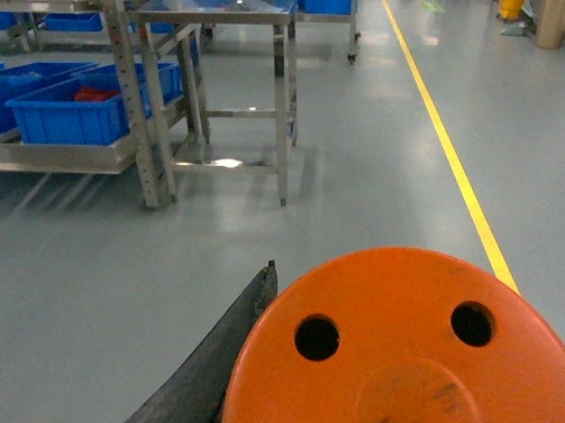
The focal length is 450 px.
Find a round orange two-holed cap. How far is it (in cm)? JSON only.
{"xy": [413, 351], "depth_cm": 7.1}
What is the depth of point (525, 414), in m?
0.068
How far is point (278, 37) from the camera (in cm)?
155.3
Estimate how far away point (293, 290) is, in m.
0.072
